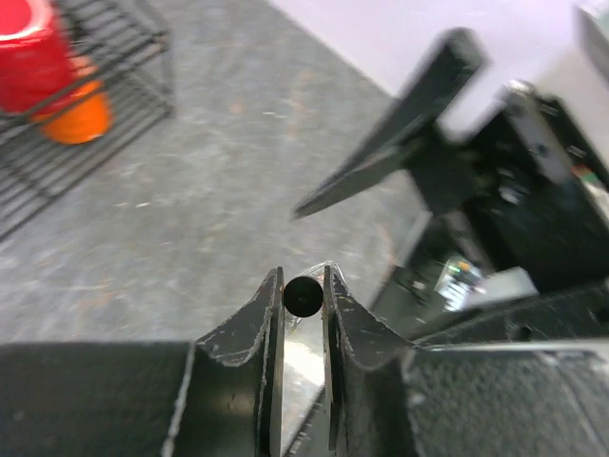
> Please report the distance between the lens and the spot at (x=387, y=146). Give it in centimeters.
18.9 centimeters
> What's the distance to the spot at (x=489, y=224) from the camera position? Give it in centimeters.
20.8 centimeters
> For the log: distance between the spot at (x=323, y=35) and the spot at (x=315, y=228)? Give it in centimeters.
43.4 centimeters
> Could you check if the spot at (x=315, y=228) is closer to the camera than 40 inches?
yes
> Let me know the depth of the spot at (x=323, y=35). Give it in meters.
0.764 meters
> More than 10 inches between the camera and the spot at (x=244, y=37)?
yes
